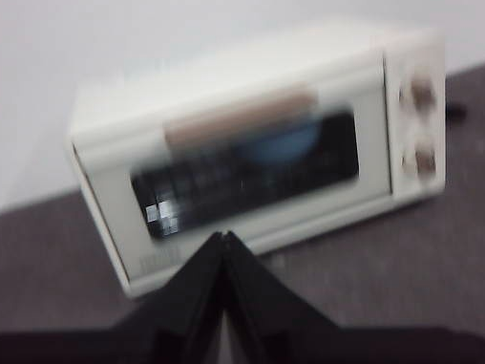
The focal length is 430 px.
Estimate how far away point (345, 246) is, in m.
0.488
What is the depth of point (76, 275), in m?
0.555
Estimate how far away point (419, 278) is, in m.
0.425
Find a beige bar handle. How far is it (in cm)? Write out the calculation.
Location: (212, 124)
Endpoints: (165, 138), (315, 96)
Size in the image = √((315 − 165)² + (138 − 96)²) = 156 px
Physical size ≈ 14.3 cm
Depth = focal length × physical size ÷ size in the image = 430 × 14.3 ÷ 156 = 39.4 cm
